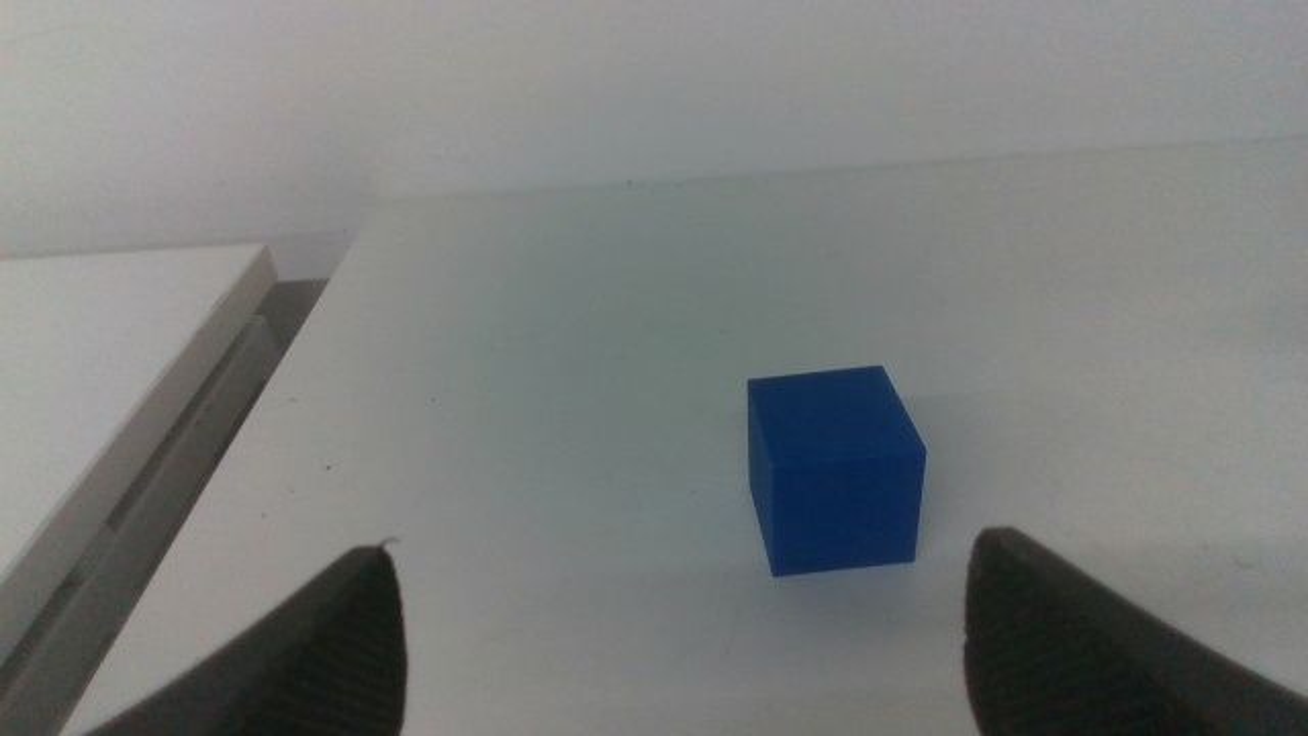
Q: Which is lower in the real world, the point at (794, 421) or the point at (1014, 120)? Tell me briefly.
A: The one that's lower is the point at (1014, 120).
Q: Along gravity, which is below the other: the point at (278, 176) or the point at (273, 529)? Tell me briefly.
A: Of the point at (278, 176) and the point at (273, 529), the point at (273, 529) is lower.
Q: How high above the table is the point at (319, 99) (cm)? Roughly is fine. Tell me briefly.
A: Measured up from the table, the point at (319, 99) is at 7 cm.
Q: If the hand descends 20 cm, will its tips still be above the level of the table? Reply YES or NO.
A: NO
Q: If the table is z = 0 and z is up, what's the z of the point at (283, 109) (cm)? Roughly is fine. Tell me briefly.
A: The point at (283, 109) is 6 cm above the table.
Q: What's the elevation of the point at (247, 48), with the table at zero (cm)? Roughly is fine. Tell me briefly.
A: Measured up from the table, the point at (247, 48) is at 10 cm.
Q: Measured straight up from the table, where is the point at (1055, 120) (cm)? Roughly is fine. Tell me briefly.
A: The point at (1055, 120) is 2 cm above the table.
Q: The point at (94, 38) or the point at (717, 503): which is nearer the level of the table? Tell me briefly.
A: Of the point at (94, 38) and the point at (717, 503), the point at (717, 503) is lower.
